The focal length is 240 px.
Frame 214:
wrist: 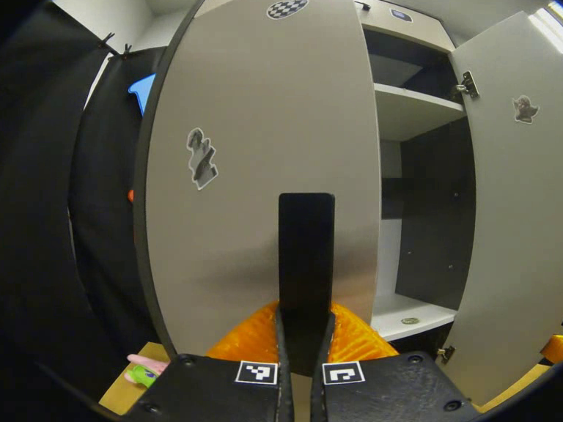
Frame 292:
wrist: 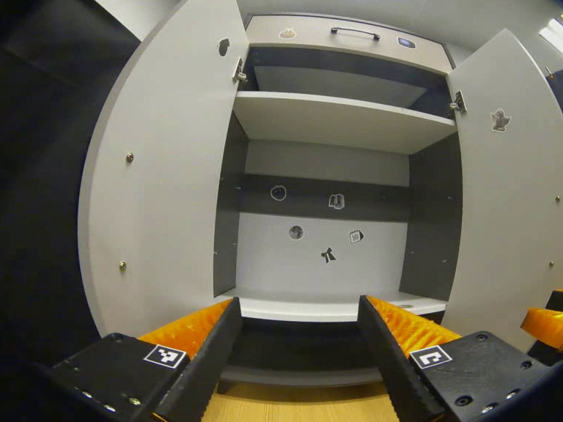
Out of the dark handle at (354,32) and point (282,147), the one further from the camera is point (282,147).
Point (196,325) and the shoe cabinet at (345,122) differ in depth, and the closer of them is point (196,325).
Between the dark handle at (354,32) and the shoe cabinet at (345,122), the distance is 257mm.
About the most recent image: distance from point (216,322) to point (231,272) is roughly 469mm
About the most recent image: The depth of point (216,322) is 114mm.
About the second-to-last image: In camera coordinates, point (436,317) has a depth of 321mm.
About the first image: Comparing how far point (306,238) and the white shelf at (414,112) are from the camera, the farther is the white shelf at (414,112).
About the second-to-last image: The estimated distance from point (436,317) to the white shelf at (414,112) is 430mm.
